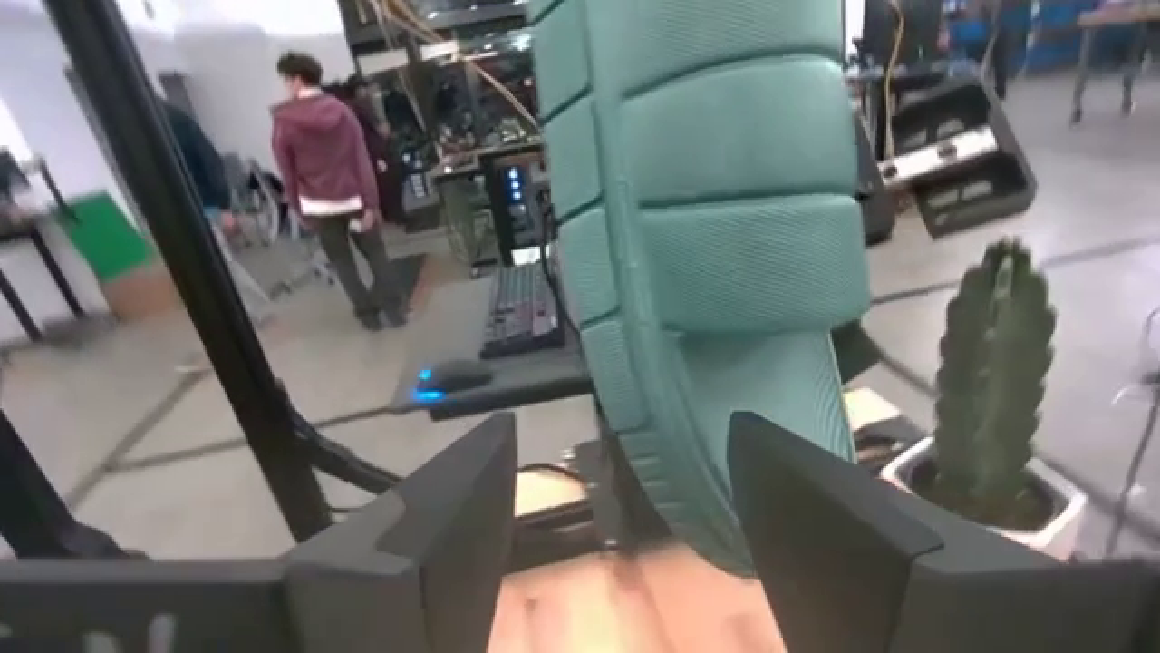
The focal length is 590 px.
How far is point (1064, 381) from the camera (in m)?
2.21
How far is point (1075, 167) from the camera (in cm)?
440.8
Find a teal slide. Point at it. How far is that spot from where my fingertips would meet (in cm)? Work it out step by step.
Where the fingertips would meet: pixel (633, 429), depth ≈ 10.9 cm
Teal slide: pixel (698, 126), depth ≈ 11.4 cm
Forward = object depth − fingertip depth = 11.4 − 10.9 = 0.5 cm
Right of the fingertips ≈ 1.3 cm
Down from the fingertips ≈ -5.8 cm
Distance = √(forward² + right² + down²) = √(0.5² + 1.3² + (-5.8)²) = 6.0 cm
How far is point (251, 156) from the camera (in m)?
4.93
